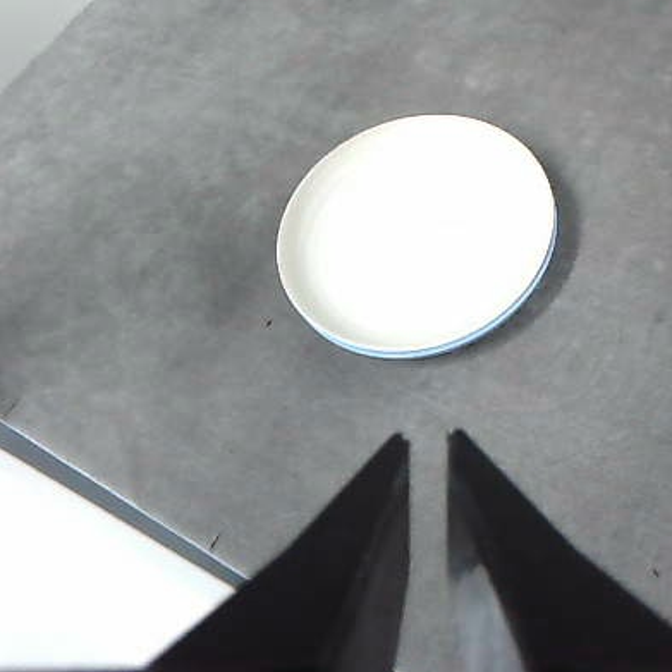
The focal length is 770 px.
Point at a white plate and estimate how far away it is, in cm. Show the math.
Pixel: (416, 236)
Edges: (291, 299), (544, 173)
Span in the image = sqrt((544 - 291)^2 + (299 - 173)^2) = 283 px
Physical span ≈ 19.9 cm
Depth = focal length * physical span / span in the image = 770 * 19.9 / 283 = 54.1 cm
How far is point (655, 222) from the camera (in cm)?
53.5
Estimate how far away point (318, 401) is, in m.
0.530
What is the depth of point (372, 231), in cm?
58.1
